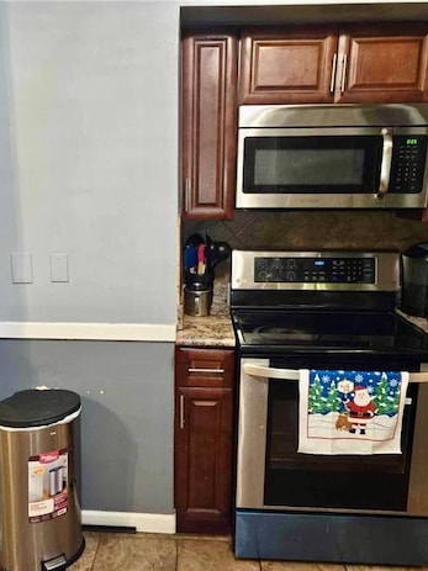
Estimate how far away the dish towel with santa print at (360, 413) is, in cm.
178.7
